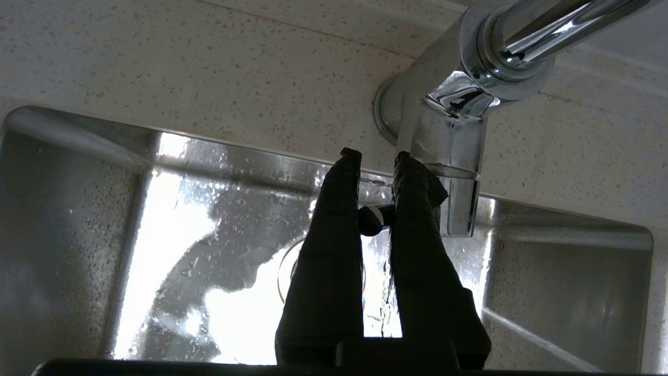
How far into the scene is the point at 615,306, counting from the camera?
roughly 297 mm
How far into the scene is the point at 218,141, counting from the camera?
roughly 240 mm
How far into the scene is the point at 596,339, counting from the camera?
roughly 307 mm
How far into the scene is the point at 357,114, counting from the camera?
roughly 246 mm
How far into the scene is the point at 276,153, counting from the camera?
roughly 245 mm
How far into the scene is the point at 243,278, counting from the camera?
roughly 432 mm
